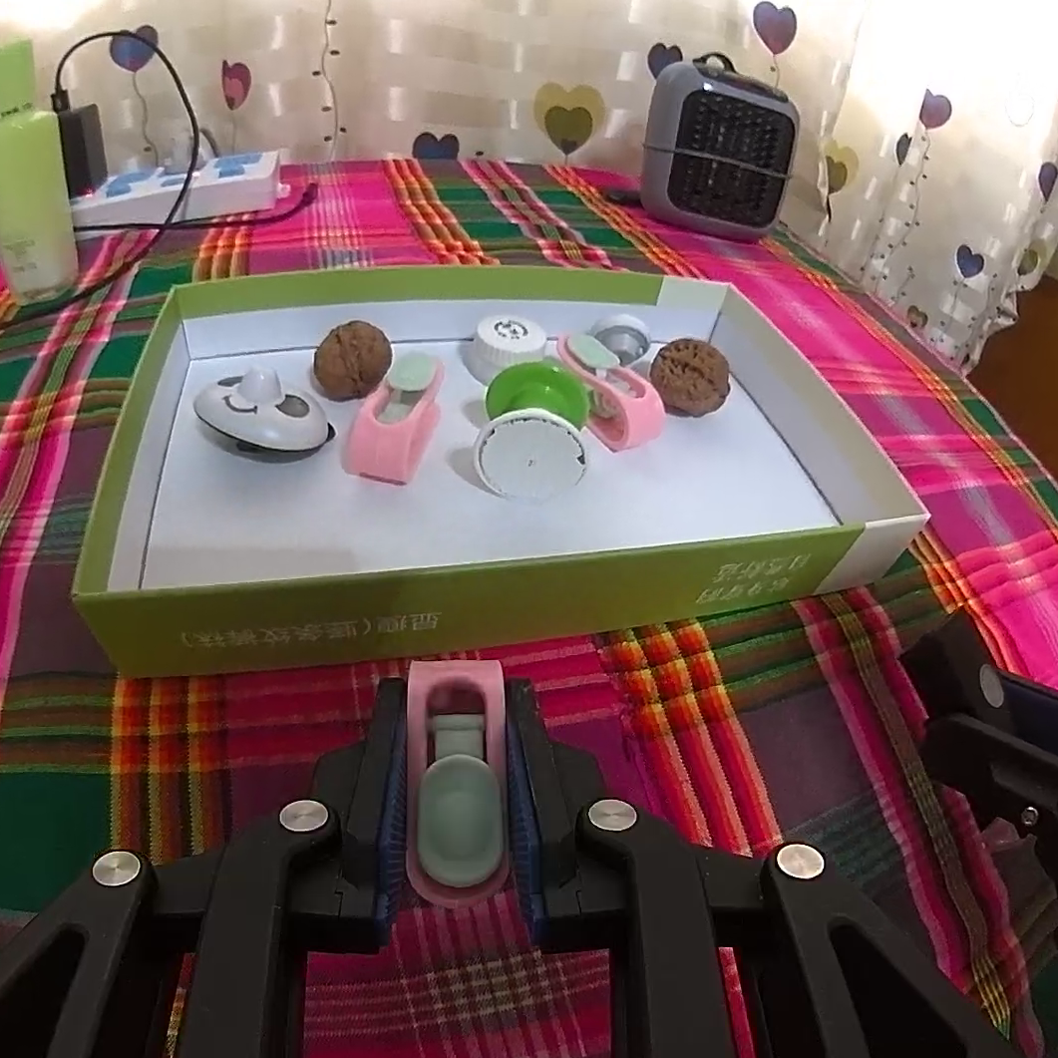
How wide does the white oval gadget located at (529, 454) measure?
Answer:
Close to 0.032 m.
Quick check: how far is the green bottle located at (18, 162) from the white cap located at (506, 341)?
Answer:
About 0.268 m apart.
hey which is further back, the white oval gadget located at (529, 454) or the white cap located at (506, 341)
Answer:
the white cap
